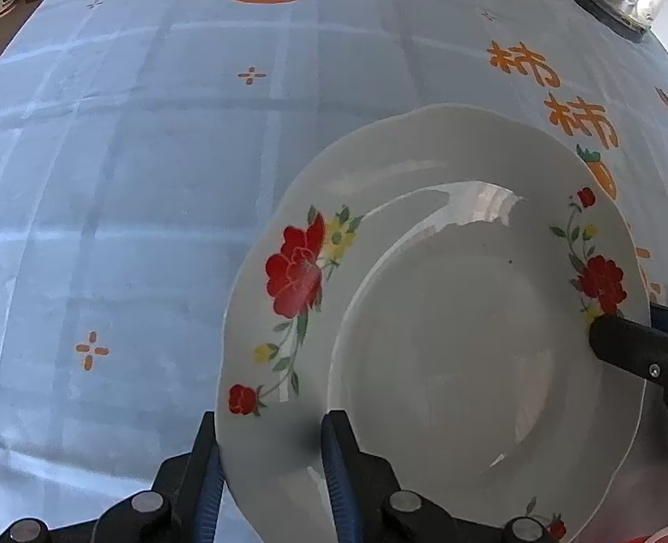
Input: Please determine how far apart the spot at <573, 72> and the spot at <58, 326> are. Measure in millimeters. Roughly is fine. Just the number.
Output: 500
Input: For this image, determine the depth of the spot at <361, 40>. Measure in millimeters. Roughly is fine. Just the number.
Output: 306
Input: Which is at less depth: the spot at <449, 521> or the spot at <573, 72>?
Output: spot at <449, 521>
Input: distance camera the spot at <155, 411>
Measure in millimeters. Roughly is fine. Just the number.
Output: 180
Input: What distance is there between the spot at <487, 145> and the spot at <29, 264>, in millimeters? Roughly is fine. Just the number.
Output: 251
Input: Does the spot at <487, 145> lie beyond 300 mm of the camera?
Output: No
